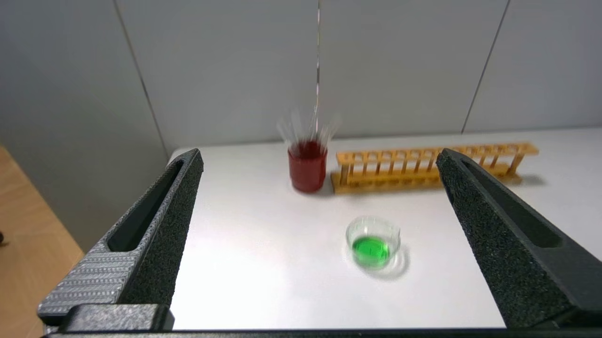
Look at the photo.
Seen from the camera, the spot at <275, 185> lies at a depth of 65.5 cm.
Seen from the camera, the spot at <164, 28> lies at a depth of 62.7 cm.
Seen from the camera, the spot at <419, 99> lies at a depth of 75.6 cm.
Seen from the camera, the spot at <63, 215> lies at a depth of 95.6 cm.
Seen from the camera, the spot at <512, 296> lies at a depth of 8.0 cm.
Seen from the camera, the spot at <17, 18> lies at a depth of 59.4 cm.
